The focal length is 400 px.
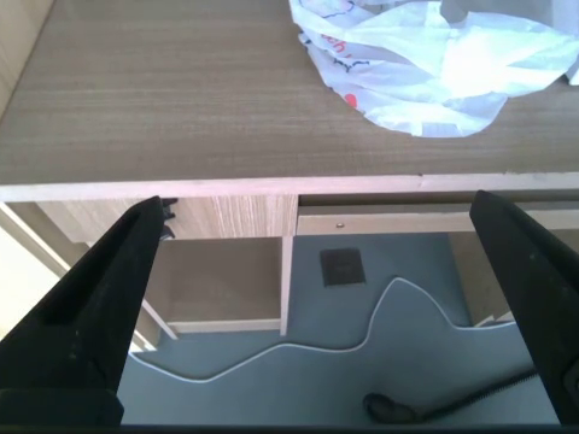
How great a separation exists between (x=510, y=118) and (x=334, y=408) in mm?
743

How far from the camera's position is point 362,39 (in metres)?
0.405

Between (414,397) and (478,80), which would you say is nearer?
(478,80)

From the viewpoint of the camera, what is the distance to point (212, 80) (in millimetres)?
455

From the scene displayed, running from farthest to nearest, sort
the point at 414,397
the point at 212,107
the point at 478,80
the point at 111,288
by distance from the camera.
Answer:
the point at 414,397, the point at 212,107, the point at 478,80, the point at 111,288

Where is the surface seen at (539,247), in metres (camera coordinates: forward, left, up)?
(0.097, -0.061, -0.008)

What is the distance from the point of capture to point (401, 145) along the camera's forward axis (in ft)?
1.364

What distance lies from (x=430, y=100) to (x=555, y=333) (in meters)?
0.347

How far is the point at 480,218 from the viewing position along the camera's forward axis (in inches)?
4.96

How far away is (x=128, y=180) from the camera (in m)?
0.376

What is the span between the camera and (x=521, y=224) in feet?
0.345

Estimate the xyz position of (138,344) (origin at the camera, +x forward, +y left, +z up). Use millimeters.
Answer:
(873, 339, -288)

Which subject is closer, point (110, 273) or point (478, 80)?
point (110, 273)

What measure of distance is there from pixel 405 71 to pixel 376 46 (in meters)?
0.040

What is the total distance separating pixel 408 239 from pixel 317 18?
84.4cm

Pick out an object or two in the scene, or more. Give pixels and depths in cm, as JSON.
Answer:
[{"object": "counter", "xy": [170, 109], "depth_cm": 42.8}, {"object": "bag", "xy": [437, 60], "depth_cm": 36.5}]

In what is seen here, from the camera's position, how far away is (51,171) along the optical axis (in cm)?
37.8

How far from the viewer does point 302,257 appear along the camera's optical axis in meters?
1.114
